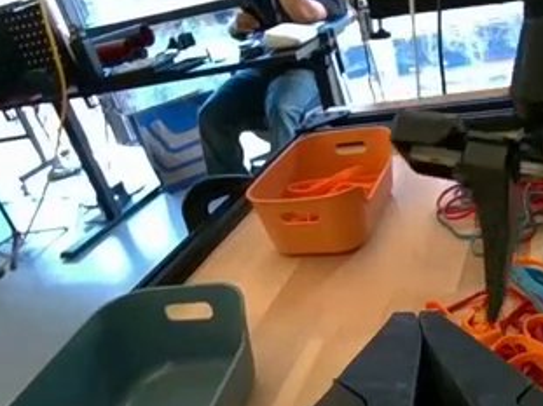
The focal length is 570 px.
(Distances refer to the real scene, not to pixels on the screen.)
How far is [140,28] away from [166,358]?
7.707 ft

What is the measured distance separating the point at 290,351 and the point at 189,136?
2682 millimetres

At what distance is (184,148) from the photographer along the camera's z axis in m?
3.018

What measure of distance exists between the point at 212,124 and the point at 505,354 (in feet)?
7.573

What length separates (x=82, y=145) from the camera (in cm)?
284.4

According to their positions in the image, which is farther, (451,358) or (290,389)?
(290,389)

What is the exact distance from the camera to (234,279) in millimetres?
485

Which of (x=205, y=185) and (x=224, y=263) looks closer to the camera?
(x=224, y=263)

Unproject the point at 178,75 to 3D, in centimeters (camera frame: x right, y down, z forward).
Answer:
(-31.8, -45.1, 213.2)

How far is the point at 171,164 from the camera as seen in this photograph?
3.088 meters

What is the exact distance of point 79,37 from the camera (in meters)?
2.285

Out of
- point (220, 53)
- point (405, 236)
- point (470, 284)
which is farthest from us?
point (220, 53)

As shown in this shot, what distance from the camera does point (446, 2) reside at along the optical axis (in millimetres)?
894

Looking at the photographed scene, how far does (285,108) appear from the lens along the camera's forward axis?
205.4 cm

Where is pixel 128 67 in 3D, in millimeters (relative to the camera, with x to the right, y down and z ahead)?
(-535, -518, 2324)

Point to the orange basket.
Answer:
(320, 189)

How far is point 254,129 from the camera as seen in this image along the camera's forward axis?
251.3cm

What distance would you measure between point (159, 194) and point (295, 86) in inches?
54.53
